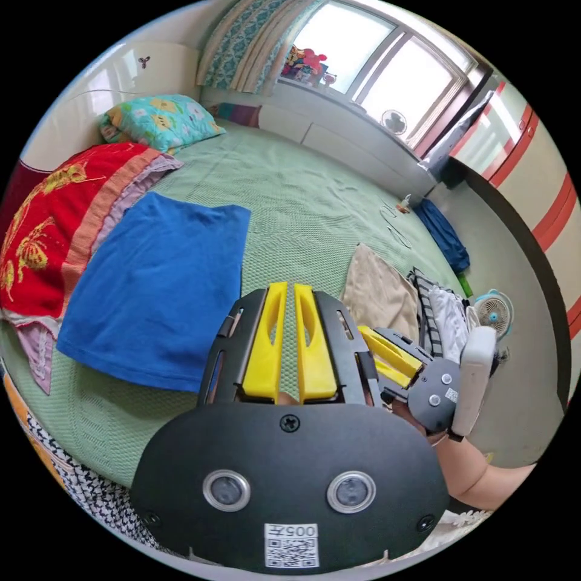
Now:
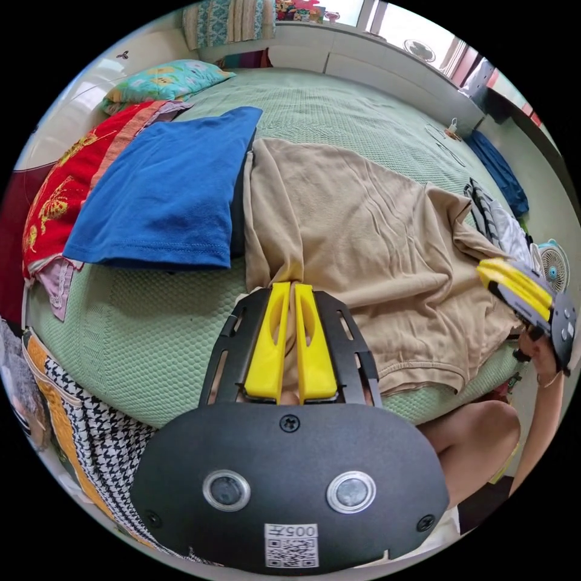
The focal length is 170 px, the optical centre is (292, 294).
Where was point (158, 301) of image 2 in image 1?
[166, 407]
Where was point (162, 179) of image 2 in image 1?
[165, 297]
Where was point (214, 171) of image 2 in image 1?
[218, 304]
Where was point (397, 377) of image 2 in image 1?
hidden
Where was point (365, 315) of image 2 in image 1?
hidden
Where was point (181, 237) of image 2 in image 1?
[199, 371]
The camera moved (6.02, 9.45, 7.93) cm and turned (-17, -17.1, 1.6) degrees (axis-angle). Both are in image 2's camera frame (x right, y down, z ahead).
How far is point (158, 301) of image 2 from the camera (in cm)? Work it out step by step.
Match in image 1: (166, 407)
Lens distortion: too large to triangulate
Estimated depth ≈ 18.0 cm
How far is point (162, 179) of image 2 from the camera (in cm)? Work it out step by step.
Match in image 1: (165, 297)
Lens distortion: too large to triangulate
Estimated depth ≈ 15.1 cm
